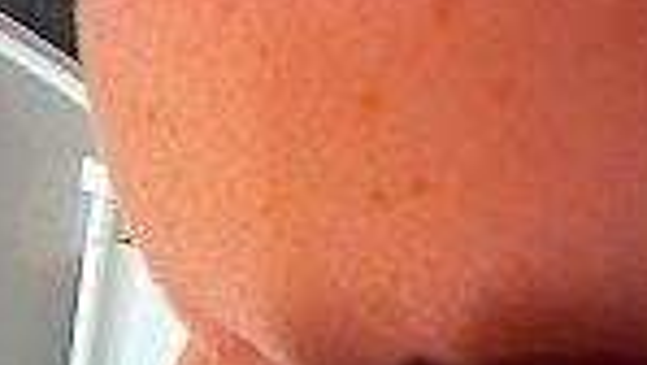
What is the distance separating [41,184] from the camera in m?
0.192

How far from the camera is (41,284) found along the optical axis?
0.647 feet

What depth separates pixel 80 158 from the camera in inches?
7.81

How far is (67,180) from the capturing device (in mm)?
197

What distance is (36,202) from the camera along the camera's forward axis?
0.628ft

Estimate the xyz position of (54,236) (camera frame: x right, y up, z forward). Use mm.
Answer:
(-148, -30, 198)

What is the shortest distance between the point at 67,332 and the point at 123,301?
39 mm

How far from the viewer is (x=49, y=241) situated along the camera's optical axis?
7.75 inches

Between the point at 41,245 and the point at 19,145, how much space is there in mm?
55

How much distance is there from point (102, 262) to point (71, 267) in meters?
0.021

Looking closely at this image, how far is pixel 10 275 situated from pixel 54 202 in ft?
0.145

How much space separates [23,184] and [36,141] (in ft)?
0.078

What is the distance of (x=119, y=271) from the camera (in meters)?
0.202

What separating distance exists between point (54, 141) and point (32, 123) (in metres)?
0.013

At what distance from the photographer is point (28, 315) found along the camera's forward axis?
195 millimetres

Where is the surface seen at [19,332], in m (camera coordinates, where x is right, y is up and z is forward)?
(-0.165, -0.082, 0.194)

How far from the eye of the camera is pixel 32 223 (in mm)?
192

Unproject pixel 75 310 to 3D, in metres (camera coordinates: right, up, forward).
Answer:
(-0.140, -0.073, 0.204)
